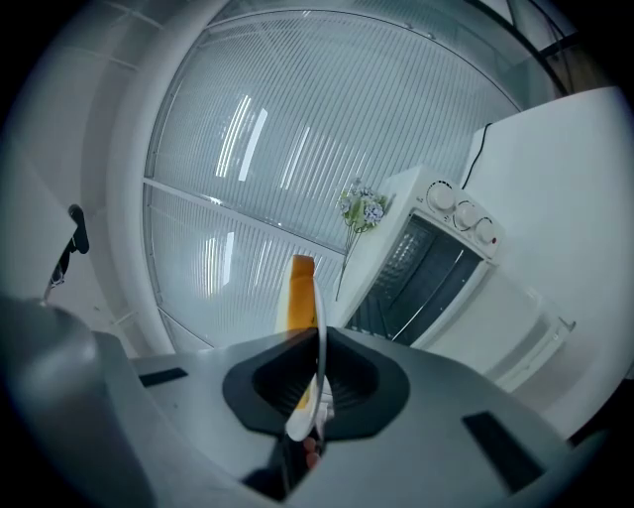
<question>I'm trying to tell which is farther from the camera, the spot at pixel <270, 277> or the spot at pixel <280, 230>.</question>
<answer>spot at pixel <270, 277></answer>
<question>Is the spot at pixel <391, 335> farther from the camera than the spot at pixel <223, 157>? (Y/N)</question>
<answer>N</answer>
<question>Less than 24 cm from the camera: is that where the spot at pixel <319, 122> is? (Y/N)</question>
<answer>N</answer>
